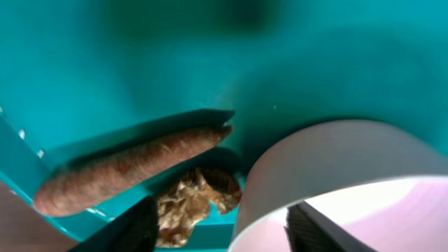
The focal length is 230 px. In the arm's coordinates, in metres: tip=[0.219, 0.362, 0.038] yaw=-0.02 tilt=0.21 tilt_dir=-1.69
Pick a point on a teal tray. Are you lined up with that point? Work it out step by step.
Teal tray: pixel (127, 71)
Spot straight below the gripper: (223, 144)
Gap right in the image ≈ -0.044 m
Gap up in the image ≈ 0.042 m
Image right, in the arm's axes = (cos(yaw), sin(yaw)) = (cos(-0.02), sin(-0.02)) = (1.000, -0.020)
Image up, in the arm's axes = (-sin(yaw), cos(yaw)) = (0.020, 1.000)
Move = gap right · image right + gap up · image up = -0.044 · (1.000, -0.020) + 0.042 · (0.020, 1.000) = (-0.043, 0.043) m
Goal = tip + move = (0.219, 0.362) + (-0.043, 0.043) = (0.176, 0.405) m
Distance to move = √((-0.043)² + 0.043²) = 0.061 m
Lined up (within 0.02 m)? 0.061 ≥ 0.02, so no
